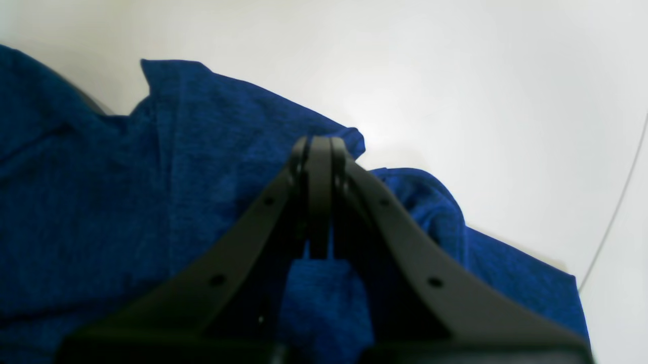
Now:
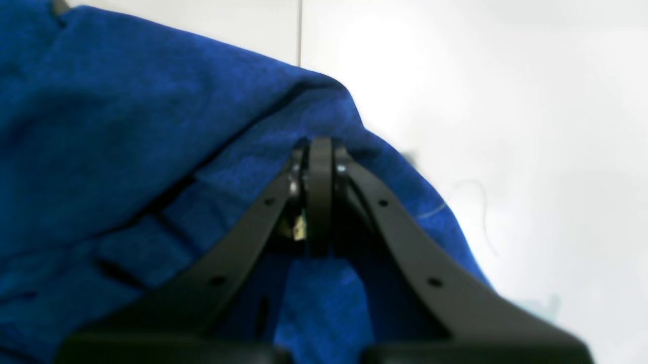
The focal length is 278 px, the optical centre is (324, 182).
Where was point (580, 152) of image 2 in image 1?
out of view
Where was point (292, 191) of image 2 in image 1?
on the gripper
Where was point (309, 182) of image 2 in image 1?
on the gripper
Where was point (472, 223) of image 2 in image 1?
out of view
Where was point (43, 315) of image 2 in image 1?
out of view
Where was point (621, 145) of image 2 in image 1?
out of view
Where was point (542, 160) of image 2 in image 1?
out of view
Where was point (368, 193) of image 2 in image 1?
on the gripper
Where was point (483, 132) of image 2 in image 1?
out of view
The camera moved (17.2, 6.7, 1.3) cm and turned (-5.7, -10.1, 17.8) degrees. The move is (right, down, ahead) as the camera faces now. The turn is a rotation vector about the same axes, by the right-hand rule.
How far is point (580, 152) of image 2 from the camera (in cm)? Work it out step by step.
In image 1: out of view, so can't triangulate
Depth: about 11.1 cm
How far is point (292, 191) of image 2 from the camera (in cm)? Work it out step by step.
In image 1: it moves with the camera, so can't triangulate
Depth: about 9.0 cm
